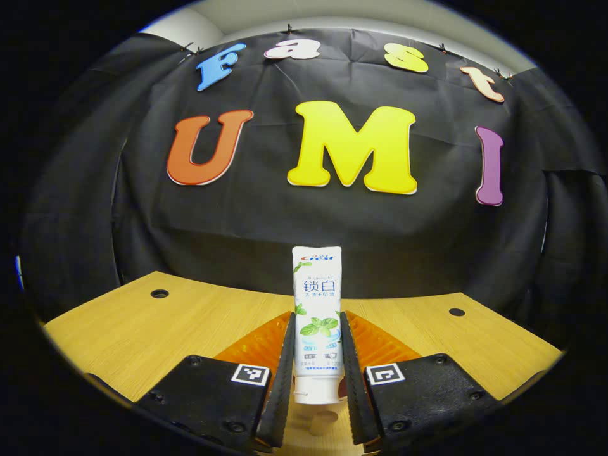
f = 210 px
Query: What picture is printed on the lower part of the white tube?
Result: Green mint leaves
Query: Find the distance between point (341, 323) and the wooden tabletop at (183, 316). In inches, please.
Result: About 15.7 inches apart.
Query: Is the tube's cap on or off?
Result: The cap is on the tube.
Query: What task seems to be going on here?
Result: The gripper seems to be grasping a tube of toothpaste at the table.
Query: If I'm looking through this camera, how far away is the toothpaste at (316, 316) (inches)?
Result: The camera is 4.6 inches from the toothpaste at (316, 316).
